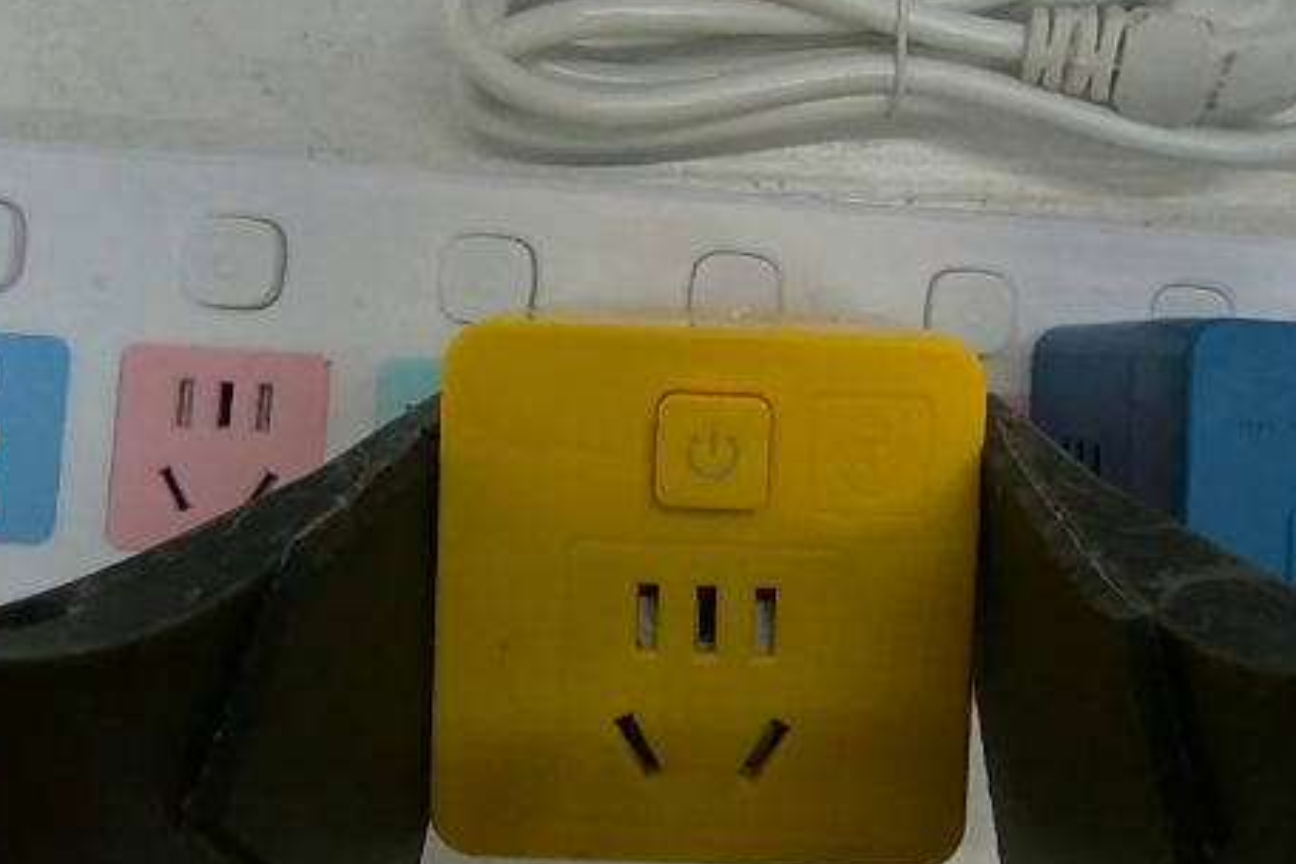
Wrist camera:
On the horizontal interval spanning the centers of the white power strip and the yellow adapter plug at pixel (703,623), which end, right or left, is the white power strip at? -> left
Suppose the white power strip gets bumped rightward in the photo. Does that move it toward the centre? -> yes
If you read the image row by row starting at the top edge, which of the yellow adapter plug or the white power strip comes up first? -> the white power strip
For which would a laser rangefinder at the camera measure a shorter light flight time: the white power strip or the yellow adapter plug? -> the yellow adapter plug
